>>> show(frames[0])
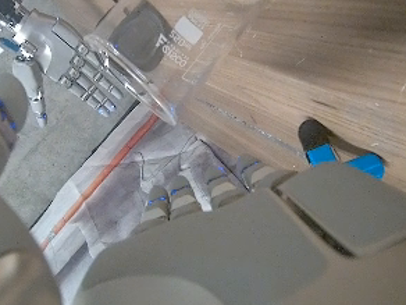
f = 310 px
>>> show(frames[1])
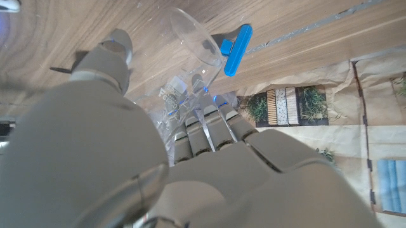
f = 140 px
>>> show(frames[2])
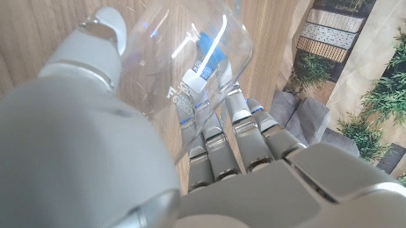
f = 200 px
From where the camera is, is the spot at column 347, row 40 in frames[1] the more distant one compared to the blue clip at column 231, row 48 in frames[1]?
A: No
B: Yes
B
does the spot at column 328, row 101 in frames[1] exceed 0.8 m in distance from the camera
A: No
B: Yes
A
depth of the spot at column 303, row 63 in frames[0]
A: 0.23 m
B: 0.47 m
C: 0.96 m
A
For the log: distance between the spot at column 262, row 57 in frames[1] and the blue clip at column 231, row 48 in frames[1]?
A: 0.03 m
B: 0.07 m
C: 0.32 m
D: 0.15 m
D
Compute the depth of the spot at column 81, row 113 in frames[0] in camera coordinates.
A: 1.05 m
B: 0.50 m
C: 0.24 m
A
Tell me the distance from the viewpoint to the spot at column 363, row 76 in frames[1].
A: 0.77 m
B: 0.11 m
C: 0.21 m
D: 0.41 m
D
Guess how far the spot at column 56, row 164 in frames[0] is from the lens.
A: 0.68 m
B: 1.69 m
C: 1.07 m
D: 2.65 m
C
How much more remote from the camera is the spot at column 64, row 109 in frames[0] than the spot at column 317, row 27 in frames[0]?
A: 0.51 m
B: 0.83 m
B
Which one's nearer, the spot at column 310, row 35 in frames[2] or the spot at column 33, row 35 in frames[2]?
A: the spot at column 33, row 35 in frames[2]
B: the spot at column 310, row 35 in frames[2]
A
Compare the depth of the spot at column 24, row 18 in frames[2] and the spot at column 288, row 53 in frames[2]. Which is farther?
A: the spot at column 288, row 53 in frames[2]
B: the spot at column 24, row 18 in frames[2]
A
